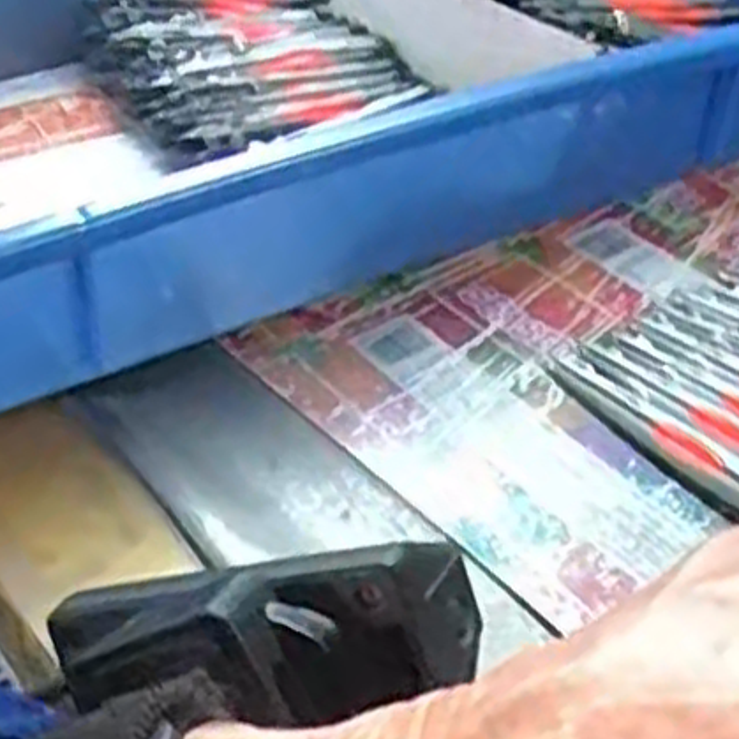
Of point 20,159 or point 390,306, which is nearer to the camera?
point 390,306

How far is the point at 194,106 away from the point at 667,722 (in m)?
0.438

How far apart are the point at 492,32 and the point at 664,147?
0.292 ft

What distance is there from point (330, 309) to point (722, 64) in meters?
0.191

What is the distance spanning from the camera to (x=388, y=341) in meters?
0.436

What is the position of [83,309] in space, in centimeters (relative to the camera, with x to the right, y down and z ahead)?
(-9.4, -2.0, 37.7)

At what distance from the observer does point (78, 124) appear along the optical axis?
0.553 metres

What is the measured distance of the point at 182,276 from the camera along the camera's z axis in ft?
1.279

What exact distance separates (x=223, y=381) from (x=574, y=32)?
213 millimetres

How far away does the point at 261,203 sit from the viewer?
1.269ft

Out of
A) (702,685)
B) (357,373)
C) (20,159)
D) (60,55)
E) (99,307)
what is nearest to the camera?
(702,685)

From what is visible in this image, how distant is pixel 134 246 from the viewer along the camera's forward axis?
36.8 centimetres

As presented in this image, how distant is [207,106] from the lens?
508 millimetres

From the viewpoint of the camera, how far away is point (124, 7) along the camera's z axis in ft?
1.835

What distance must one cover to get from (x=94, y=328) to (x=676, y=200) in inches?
10.50

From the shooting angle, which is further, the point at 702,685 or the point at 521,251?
the point at 521,251

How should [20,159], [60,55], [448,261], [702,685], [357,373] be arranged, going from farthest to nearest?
[60,55], [20,159], [448,261], [357,373], [702,685]

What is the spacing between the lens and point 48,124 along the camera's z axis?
21.82 inches

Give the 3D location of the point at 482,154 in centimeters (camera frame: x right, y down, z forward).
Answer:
(4.3, -8.2, 43.8)

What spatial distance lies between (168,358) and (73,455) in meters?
0.048

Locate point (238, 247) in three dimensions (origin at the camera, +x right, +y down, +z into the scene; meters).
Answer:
(-0.045, -0.042, 0.396)

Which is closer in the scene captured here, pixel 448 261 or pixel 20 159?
pixel 448 261

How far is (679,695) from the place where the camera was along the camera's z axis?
0.113 meters
